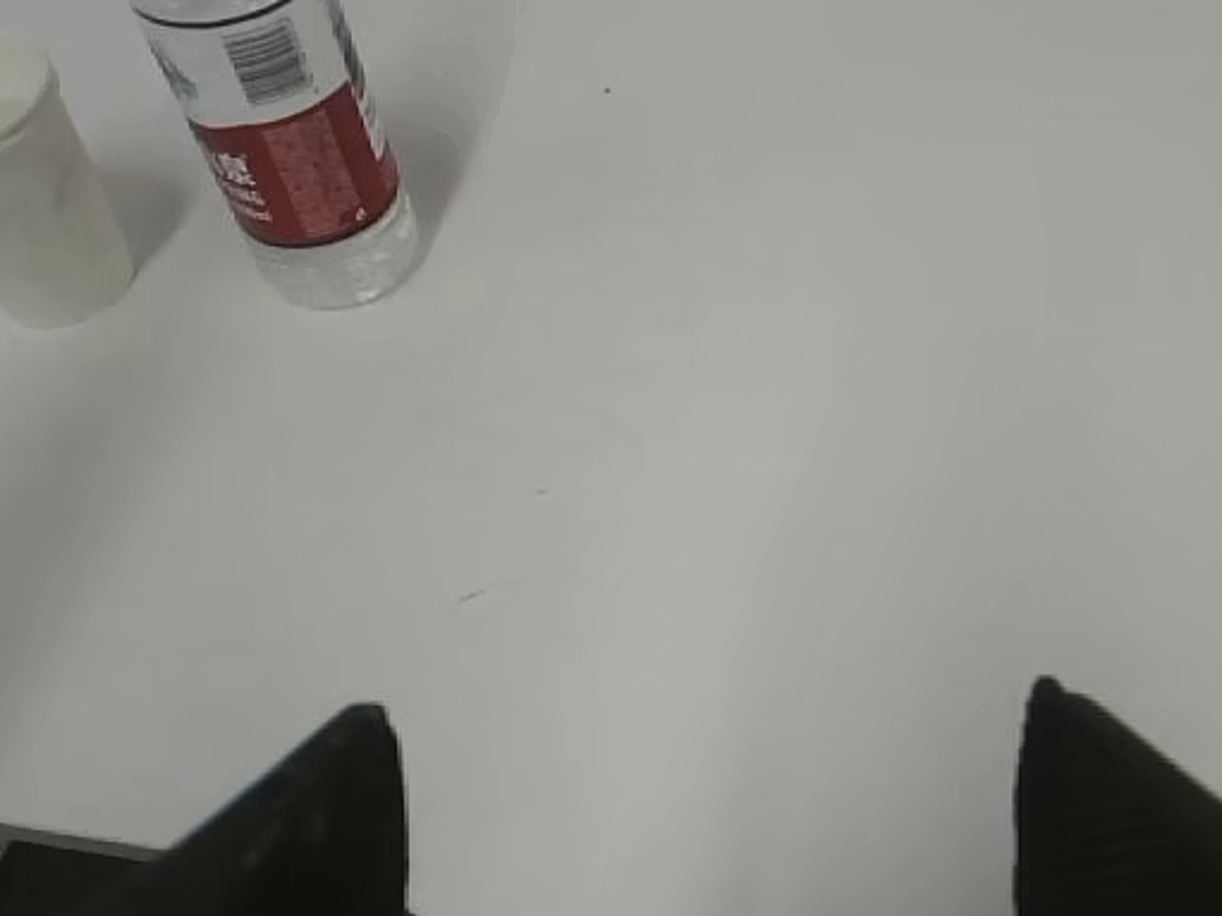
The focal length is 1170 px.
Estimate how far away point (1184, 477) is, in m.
0.40
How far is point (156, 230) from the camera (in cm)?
49.5
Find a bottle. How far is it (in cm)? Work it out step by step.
Pixel: (288, 144)
Opposite edges: (208, 170), (372, 97)
Size in the image = sqrt((372 - 208)^2 + (170 - 97)^2) = 180 px
Actual size: about 6.1 cm
Depth = focal length * actual size / size in the image = 1170 * 6.1 / 180 = 39.6 cm
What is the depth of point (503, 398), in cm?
43.3
